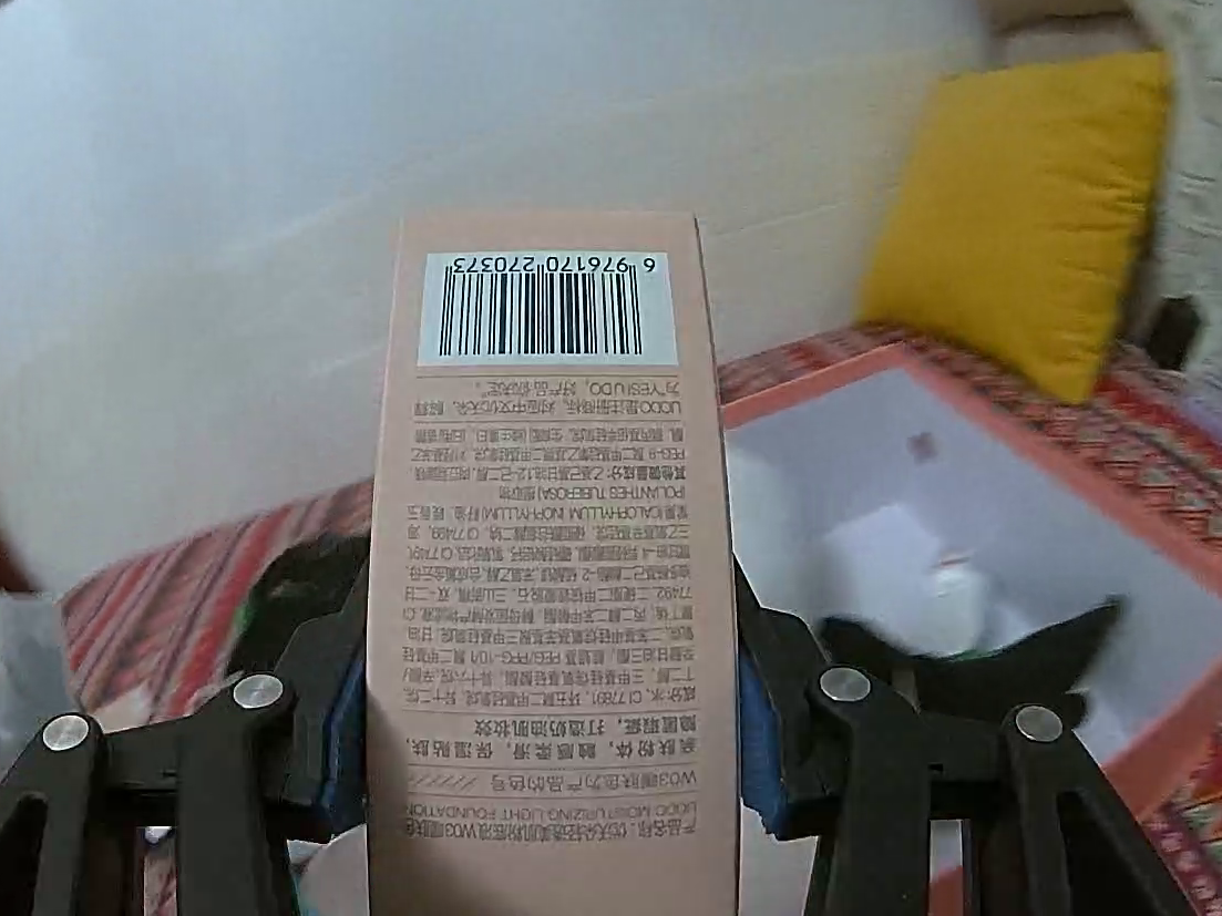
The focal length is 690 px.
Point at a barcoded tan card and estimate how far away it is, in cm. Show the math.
Pixel: (551, 551)
Opposite edges: (370, 576), (731, 576)
Size in the image = 731 − 370 = 361 px
Physical size ≈ 5.0 cm
Depth = focal length × physical size ÷ size in the image = 690 × 5.0 ÷ 361 = 9.6 cm
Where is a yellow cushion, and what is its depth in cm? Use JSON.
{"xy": [1006, 250], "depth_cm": 59.0}
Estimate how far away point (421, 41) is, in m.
0.725
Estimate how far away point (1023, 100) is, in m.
0.581
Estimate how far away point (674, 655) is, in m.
0.086
